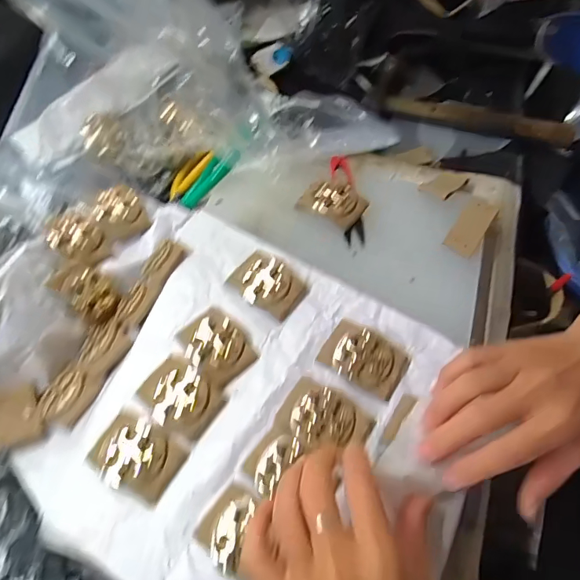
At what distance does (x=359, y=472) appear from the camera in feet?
0.804

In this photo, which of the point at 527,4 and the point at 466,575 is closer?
the point at 466,575

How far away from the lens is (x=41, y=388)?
0.398 m

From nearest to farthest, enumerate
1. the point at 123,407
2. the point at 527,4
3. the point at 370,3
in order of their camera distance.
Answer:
the point at 123,407
the point at 370,3
the point at 527,4

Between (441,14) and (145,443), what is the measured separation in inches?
23.60

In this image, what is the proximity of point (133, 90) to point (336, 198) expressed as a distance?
0.917 ft

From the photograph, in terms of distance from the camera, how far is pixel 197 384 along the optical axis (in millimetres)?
332

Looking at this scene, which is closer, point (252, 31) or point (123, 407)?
point (123, 407)

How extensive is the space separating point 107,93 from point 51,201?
0.435ft

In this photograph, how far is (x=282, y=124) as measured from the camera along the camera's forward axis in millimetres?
444

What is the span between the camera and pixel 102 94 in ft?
1.597

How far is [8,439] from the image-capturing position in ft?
1.171

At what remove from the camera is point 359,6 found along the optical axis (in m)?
0.551

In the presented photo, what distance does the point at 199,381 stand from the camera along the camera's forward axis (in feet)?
1.092

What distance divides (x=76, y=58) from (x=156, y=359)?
0.270 meters

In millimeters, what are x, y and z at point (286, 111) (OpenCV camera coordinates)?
(-2, -179, 446)

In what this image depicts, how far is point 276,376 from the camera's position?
0.342 meters

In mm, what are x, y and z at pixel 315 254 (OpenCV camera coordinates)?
(24, -31, 393)

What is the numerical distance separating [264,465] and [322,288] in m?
0.145

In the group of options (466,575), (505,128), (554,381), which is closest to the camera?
(554,381)

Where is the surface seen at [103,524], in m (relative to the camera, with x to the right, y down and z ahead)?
(-0.122, 0.156, 0.306)

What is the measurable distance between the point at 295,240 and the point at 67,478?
251 mm

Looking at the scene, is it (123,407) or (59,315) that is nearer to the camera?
(123,407)
